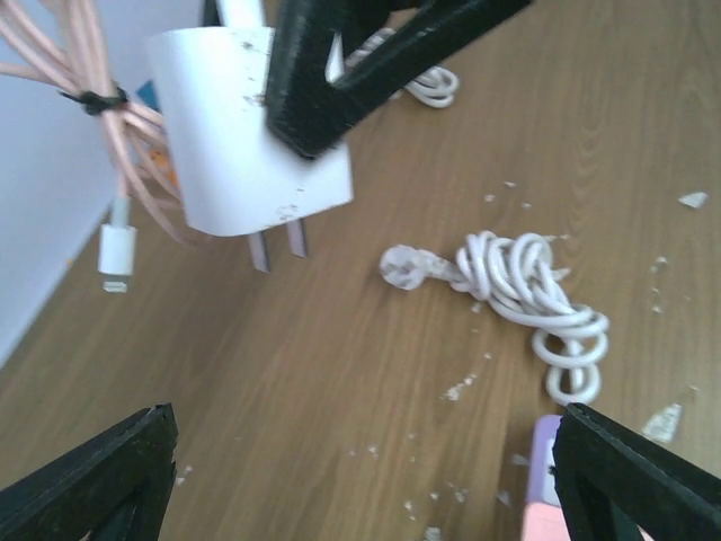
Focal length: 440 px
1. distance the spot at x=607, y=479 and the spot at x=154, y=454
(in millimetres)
83 millimetres.
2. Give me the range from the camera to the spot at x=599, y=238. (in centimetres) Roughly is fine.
34 centimetres.
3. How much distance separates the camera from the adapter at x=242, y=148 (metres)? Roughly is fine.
0.09 metres.
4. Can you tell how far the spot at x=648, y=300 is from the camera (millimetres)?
305 millimetres.
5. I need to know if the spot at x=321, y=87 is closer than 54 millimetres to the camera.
Nope.
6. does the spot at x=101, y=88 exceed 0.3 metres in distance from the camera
Nope.
